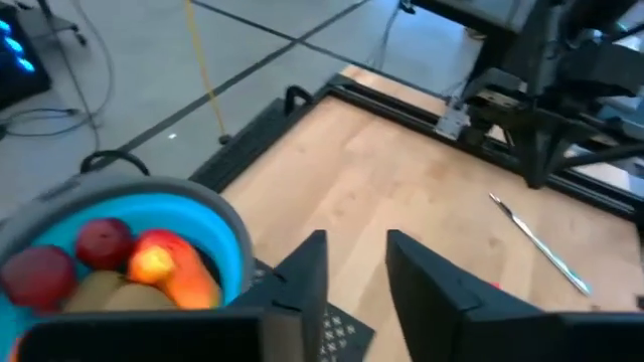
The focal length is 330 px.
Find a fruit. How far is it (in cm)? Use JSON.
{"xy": [111, 263], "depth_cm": 28.1}
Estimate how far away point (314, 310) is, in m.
0.074
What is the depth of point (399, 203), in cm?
62.2
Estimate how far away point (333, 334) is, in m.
0.317
